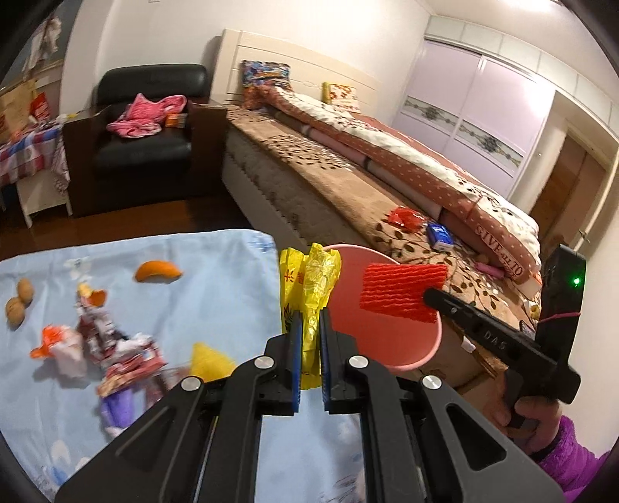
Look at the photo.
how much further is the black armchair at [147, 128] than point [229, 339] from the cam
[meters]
0.680
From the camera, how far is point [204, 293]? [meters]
0.278
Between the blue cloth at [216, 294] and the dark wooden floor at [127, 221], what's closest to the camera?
blue cloth
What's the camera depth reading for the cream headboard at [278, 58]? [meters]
1.370
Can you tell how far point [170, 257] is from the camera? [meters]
0.290
